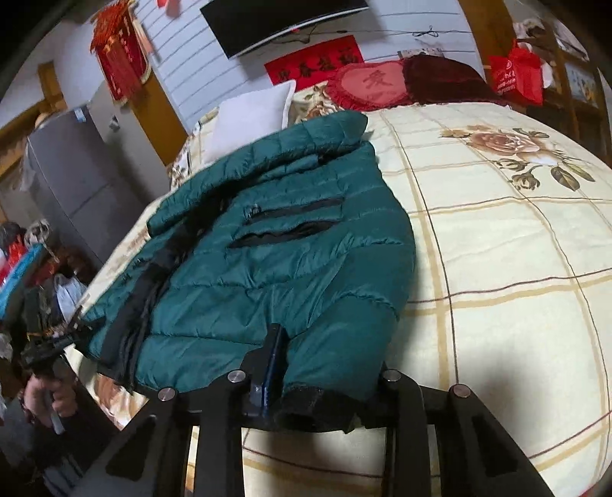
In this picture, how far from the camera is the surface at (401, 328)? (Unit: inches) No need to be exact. around 5 in
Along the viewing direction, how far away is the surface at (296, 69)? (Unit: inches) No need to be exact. around 35 in
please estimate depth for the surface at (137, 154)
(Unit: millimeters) around 1293 mm
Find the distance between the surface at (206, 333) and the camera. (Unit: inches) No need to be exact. around 5 in
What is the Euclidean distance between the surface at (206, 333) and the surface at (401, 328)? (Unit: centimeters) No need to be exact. around 12 cm
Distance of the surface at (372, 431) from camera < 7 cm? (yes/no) no
